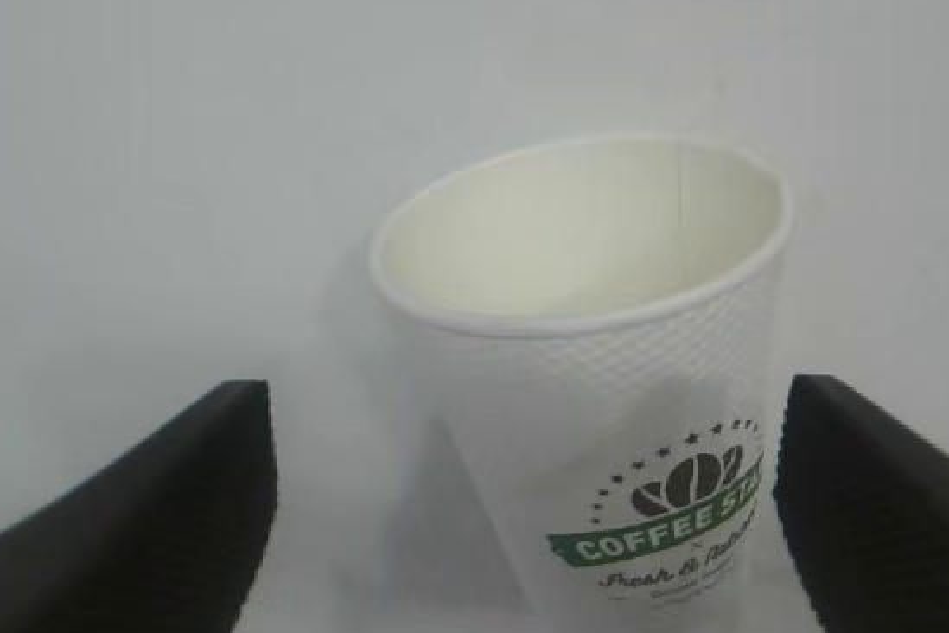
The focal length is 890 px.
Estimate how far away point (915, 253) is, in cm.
25.1
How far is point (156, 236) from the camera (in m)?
0.312
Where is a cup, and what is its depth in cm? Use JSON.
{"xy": [612, 358], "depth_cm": 14.9}
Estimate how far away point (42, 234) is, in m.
0.324
